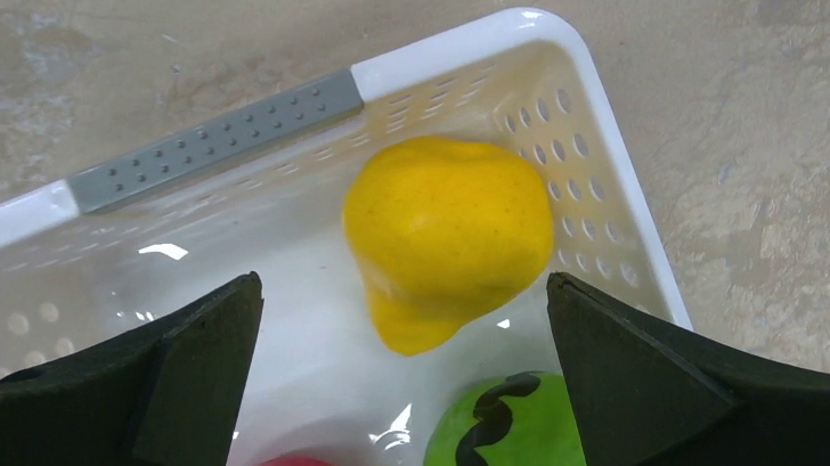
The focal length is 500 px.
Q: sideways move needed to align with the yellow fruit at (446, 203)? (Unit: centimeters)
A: 1.3 centimeters to the right to line up with the yellow fruit at (446, 203).
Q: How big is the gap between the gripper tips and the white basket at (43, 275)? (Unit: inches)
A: About 5.4 inches straight-line.
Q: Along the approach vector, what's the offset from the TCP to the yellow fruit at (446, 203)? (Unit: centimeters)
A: About 2.4 centimeters.
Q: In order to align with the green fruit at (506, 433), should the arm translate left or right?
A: It's right for the green fruit at (506, 433).
